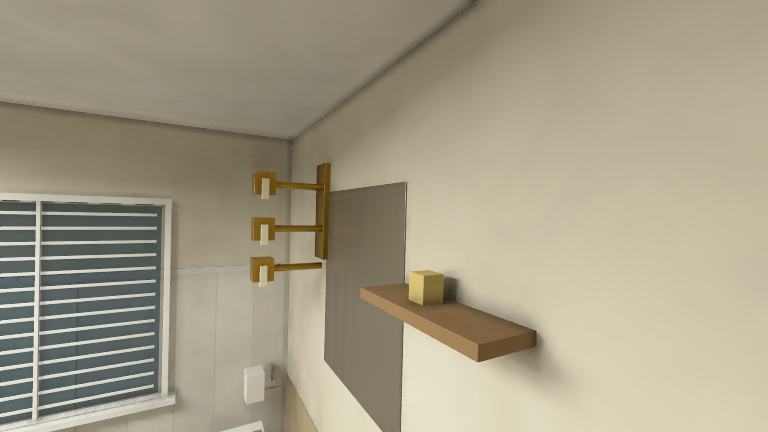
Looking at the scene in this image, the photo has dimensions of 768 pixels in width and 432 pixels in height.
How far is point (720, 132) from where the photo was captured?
1.294ft

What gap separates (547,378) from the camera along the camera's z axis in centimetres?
58.3

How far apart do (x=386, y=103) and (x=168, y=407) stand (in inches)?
85.32

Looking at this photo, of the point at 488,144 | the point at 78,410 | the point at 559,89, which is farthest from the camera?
the point at 78,410

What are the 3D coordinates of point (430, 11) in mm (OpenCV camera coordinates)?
(114, -503, 801)

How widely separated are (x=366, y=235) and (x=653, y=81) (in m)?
0.92

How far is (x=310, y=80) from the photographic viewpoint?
1.24m

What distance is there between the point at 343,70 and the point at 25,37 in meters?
0.95

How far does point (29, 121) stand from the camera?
1.63 meters

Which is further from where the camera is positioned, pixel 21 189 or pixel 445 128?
pixel 21 189

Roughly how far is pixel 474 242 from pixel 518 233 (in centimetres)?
12.1

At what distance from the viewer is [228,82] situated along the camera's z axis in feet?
4.19

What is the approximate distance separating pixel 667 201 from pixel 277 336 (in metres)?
2.29

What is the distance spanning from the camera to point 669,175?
43.7 centimetres

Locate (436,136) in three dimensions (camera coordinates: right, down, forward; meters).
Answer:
(0.141, -0.213, 0.874)

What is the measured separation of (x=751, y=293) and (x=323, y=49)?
1.06 meters

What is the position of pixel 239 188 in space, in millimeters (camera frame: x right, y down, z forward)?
(-938, -178, 2111)

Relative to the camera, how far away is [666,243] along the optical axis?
17.25 inches

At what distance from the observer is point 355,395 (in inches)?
50.29

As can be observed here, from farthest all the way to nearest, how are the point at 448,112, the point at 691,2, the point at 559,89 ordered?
the point at 448,112, the point at 559,89, the point at 691,2

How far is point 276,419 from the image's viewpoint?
2.25 m

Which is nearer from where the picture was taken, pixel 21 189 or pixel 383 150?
pixel 383 150
